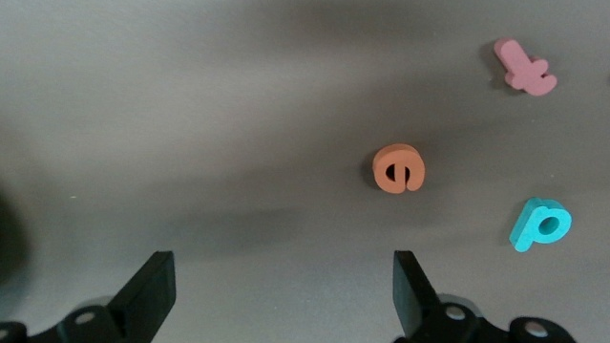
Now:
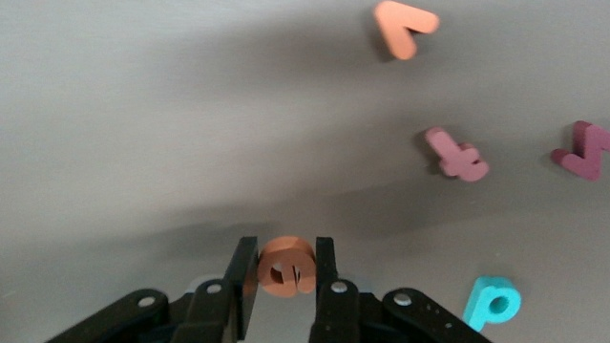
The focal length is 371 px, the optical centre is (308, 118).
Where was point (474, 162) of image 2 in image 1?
[543, 75]
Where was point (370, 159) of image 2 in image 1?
[434, 70]
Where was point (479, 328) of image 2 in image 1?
[526, 249]
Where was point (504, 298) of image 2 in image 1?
[555, 219]
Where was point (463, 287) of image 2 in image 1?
[513, 207]
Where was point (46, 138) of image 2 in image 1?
[106, 39]
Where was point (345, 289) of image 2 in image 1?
on the gripper
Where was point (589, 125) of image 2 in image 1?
out of view
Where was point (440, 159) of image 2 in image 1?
[507, 71]
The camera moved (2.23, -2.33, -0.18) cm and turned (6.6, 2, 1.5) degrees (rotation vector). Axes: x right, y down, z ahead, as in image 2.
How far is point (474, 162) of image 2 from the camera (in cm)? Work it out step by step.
Match in image 1: (543, 75)
Lens distortion: small
Corrected for the turn = (543, 75) rotated by (-6.6, -2, -1.5) degrees = (523, 113)
Parallax in x = 523 - 474 = 49 px
Pixels from centre = 523 - 308 = 215 px
Depth = (focal length * move right - pixels from centre * move ahead) / parallax = (371 * 2.23 - 215 * (-0.18)) / 49 = (827.33 - (-38.7)) / 49 = 866.03 / 49 = 17.7 cm
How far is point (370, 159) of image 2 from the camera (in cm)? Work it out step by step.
Match in image 1: (434, 70)
Lens distortion: small
Corrected for the turn = (434, 70) rotated by (-6.6, -2, -1.5) degrees = (418, 110)
Parallax in y = 110 - 159 = -49 px
Pixels from centre = 110 - 118 = -8 px
Depth = (focal length * move down - pixels from centre * move ahead) / parallax = (371 * (-2.33) - (-8) * (-0.18)) / (-49) = (-864.43 - 1.44) / (-49) = -865.87 / (-49) = 17.7 cm
